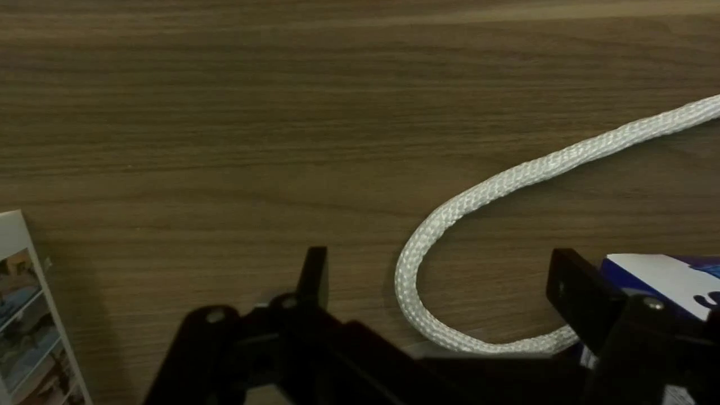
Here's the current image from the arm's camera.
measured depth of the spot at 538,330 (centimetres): 29.6
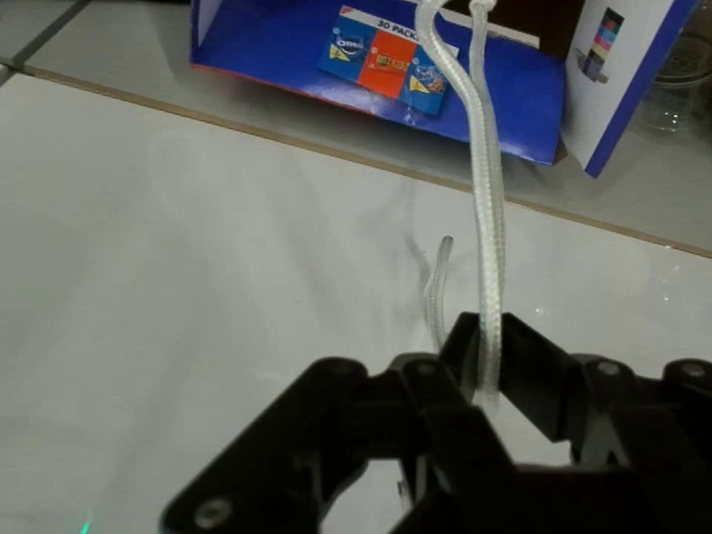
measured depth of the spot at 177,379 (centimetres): 23.7
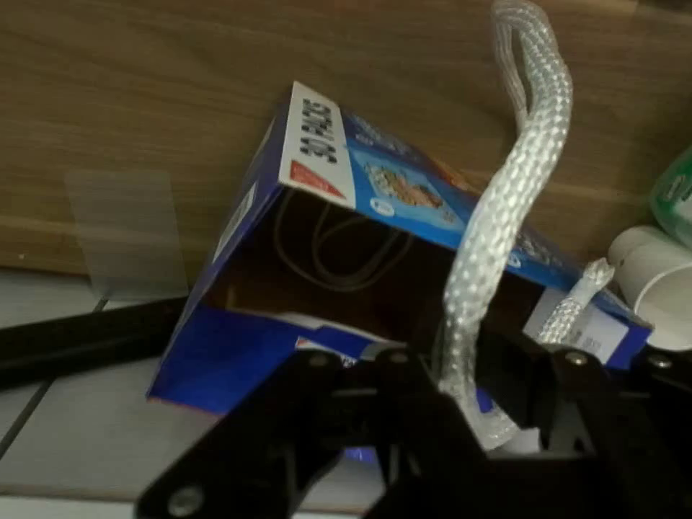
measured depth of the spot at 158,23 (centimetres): 43.3
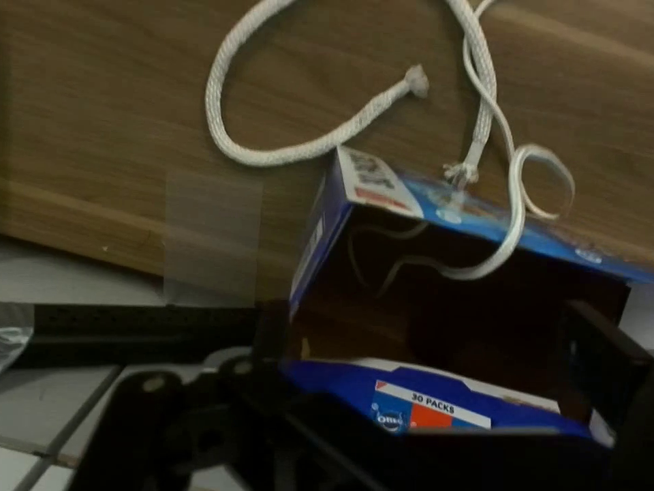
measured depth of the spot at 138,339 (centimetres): 39.0
